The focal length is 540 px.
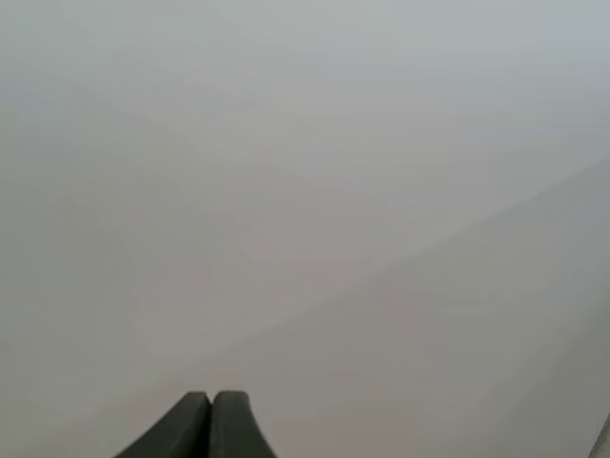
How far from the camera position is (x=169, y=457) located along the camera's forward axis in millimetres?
79

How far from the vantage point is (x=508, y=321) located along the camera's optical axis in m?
0.465

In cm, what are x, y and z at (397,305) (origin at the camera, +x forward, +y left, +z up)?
(44.5, -7.6, -6.3)

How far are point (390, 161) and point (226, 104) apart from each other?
12.6 centimetres

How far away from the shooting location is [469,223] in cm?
42.7

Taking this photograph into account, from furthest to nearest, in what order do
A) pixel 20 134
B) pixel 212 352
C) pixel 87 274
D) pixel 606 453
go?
pixel 606 453 → pixel 212 352 → pixel 87 274 → pixel 20 134

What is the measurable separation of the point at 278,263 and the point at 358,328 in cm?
9.2

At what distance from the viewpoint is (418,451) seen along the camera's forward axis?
1.664ft

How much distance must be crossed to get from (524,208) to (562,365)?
165 millimetres

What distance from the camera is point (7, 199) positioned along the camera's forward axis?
1.227 ft

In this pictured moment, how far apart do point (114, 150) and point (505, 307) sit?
13.33 inches

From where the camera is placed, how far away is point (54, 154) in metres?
0.367

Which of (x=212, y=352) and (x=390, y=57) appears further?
(x=212, y=352)

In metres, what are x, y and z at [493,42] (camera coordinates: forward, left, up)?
(0.382, -0.128, 0.127)

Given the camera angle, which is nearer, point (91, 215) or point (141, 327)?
point (91, 215)

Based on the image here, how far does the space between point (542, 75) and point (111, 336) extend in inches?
15.01

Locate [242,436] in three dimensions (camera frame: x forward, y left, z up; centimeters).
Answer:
(9.1, 1.1, -3.6)

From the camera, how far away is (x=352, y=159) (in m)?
0.397

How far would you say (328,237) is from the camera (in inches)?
16.38

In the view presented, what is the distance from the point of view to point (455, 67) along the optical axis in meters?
0.384

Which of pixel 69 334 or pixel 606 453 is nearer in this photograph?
pixel 69 334

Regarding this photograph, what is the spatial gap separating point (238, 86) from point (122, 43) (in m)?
0.079

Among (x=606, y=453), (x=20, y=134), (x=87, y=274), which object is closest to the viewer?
(x=20, y=134)
